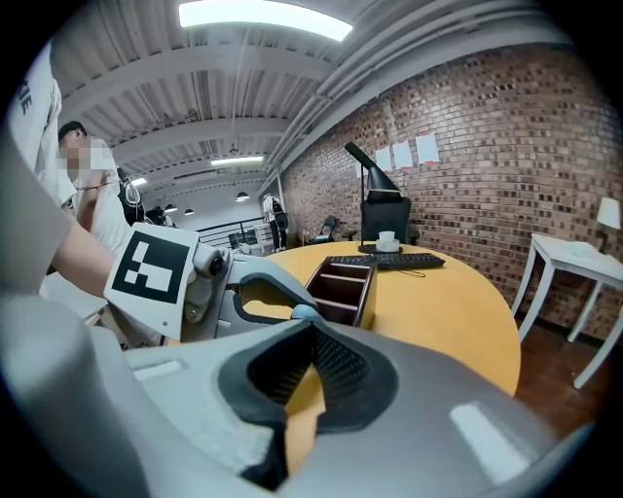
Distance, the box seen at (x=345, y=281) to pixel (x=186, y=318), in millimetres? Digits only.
219
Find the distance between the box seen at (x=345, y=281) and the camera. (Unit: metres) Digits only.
0.242
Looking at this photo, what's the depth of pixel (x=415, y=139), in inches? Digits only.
44.4
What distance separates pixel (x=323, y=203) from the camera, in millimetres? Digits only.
2911
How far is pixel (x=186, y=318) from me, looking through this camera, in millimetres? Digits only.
96
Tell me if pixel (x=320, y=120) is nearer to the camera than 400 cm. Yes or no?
yes
